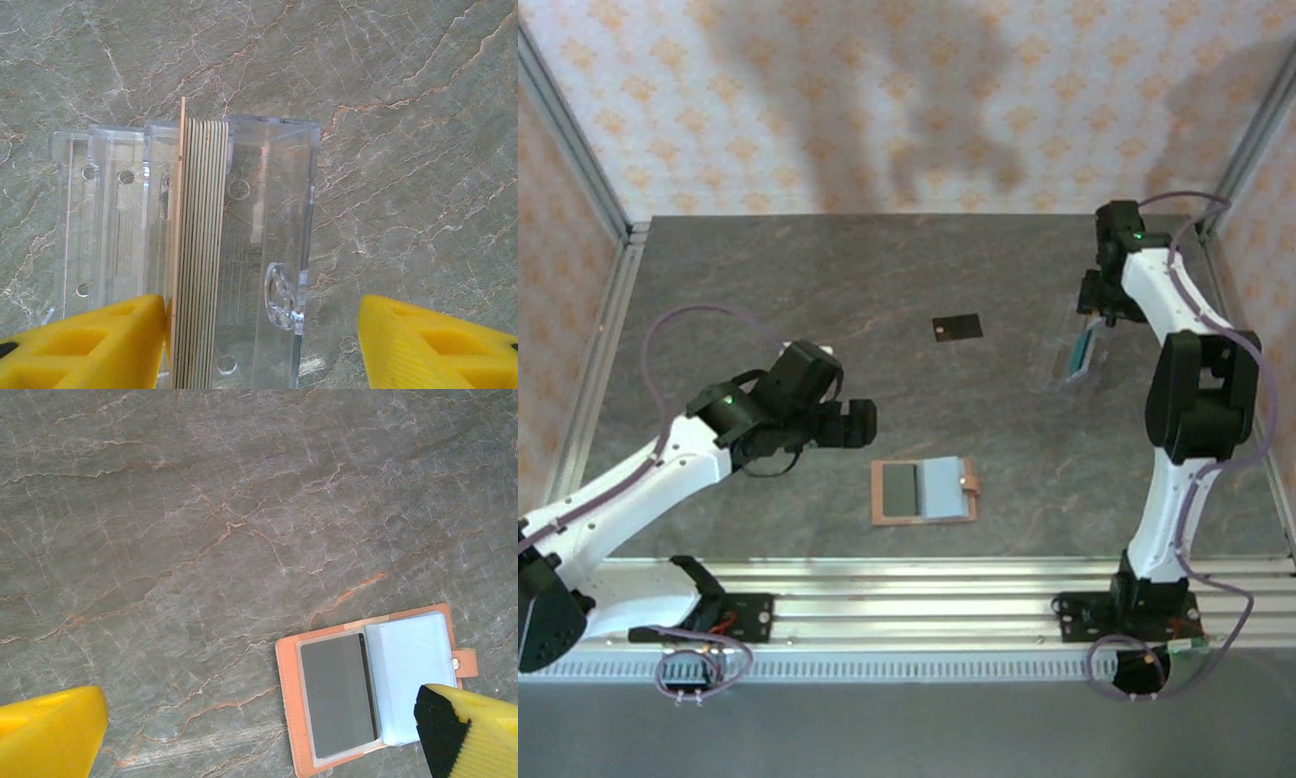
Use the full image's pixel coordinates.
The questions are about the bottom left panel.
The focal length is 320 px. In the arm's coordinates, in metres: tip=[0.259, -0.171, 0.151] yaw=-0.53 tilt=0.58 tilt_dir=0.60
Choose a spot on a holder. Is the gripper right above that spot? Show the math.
Holder: pixel (372, 689)
Going straight down, the gripper lands at: (208, 647)
Offset right in the picture ~ 0.125 m
Offset up in the picture ~ -0.038 m
Picture right, in the arm's axes = (cos(yaw), sin(yaw)) = (cos(-0.53), sin(-0.53)) = (0.863, -0.506)
Picture up, in the arm's axes = (-sin(yaw), cos(yaw)) = (0.506, 0.863)
Move = offset right * picture right + offset up * picture up = 0.125 * (0.863, -0.506) + (-0.038) * (0.506, 0.863) = (0.089, -0.096) m
Target = tip + move = (0.259, -0.171) + (0.089, -0.096) = (0.348, -0.267) m
Distance to move = sqrt(0.089**2 + (-0.096)**2) = 0.131 m
Lined up (within 0.02 m)? 0.131 >= 0.02, so no
